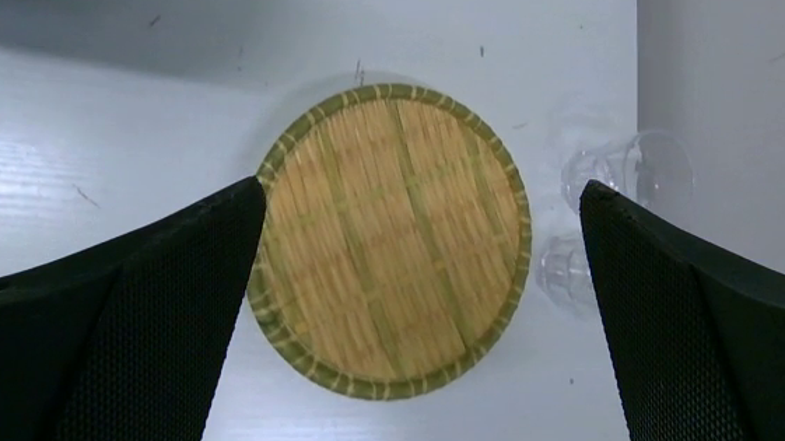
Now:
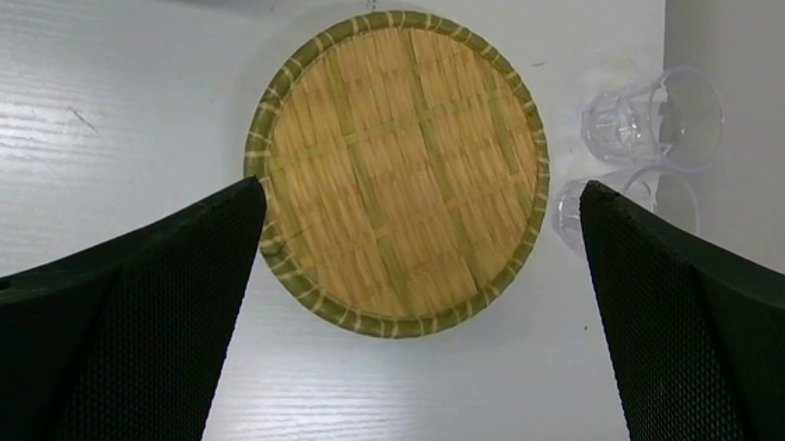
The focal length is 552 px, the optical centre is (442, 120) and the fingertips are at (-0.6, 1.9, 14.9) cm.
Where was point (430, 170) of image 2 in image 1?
[418, 232]
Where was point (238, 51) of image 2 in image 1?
[234, 126]
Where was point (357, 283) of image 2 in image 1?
[350, 347]
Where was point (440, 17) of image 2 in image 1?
[424, 88]
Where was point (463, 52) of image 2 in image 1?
[447, 120]
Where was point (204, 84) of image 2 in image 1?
[202, 159]
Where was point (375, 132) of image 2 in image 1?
[365, 198]
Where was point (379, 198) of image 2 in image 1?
[369, 262]
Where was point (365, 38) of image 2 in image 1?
[355, 110]
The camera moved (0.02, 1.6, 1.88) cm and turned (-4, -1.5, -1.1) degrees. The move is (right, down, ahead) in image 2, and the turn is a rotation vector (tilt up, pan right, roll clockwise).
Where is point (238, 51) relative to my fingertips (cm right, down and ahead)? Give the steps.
In image 1: (234, 126)
Lens distortion: small
Without the rotation = (234, 126) rotated by (4, 1.5, 1.1) degrees = (250, 84)
Disparity in y = 84 − 51 = 33 px
Pixels from centre = 84 − 120 = -36 px
Depth = (focal length × move down − pixels from centre × move ahead) ÷ disparity = (552 × 1.6 − (-36) × 1.88) ÷ 33 = (883.2 − (-67.68)) ÷ 33 = 950.88 ÷ 33 = 28.8 cm
Right of the camera = (x − centre x) × depth ÷ focal length = (238 − 442) × 28.8 ÷ 552 = -10.6 cm
Down from the camera = (y − centre y) × depth ÷ focal length = (51 − 120) × 28.8 ÷ 552 = -3.6 cm
From the fingertips = (right, down, depth) − fingertips = (-10.6, -3.6, 28.8) − (-0.6, 1.9, 14.9) = (-10.0, -5.5, 13.9) cm
Between the fingers? no
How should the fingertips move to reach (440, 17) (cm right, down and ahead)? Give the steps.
In image 1: (424, 88)
Lens distortion: small
Without the rotation = (424, 88) rotated by (4, 1.5, 1.1) degrees = (439, 49)
Disparity in y = 49 − 17 = 32 px
Pixels from centre = 49 − 120 = -71 px
Depth = (focal length × move down − pixels from centre × move ahead) ÷ disparity = (552 × 1.6 − (-71) × 1.88) ÷ 32 = (883.2 − (-133.48)) ÷ 32 = 1016.68 ÷ 32 = 31.8 cm
Right of the camera = (x − centre x) × depth ÷ focal length = (440 − 442) × 31.8 ÷ 552 = -0.1 cm
Down from the camera = (y − centre y) × depth ÷ focal length = (17 − 120) × 31.8 ÷ 552 = -5.9 cm
From the fingertips = (right, down, depth) − fingertips = (-0.1, -5.9, 31.8) − (-0.6, 1.9, 14.9) = (0.5, -7.8, 16.9) cm
Between the fingers? no
